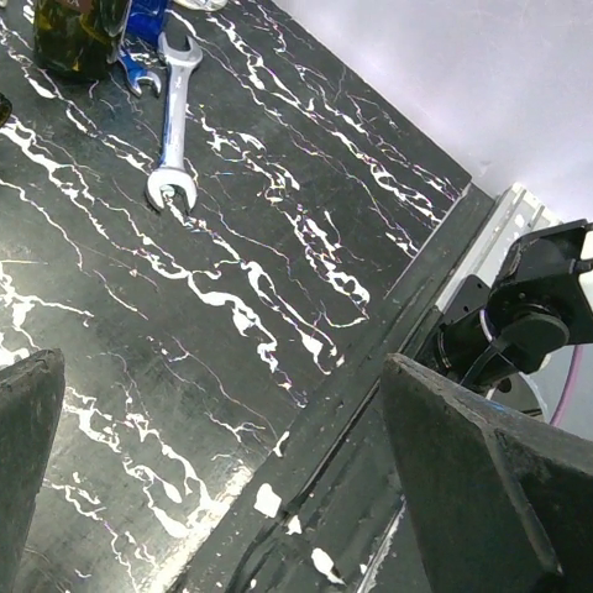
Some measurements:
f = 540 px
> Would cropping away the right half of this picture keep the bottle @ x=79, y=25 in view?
yes
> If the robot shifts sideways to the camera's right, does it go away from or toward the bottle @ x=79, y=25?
away from
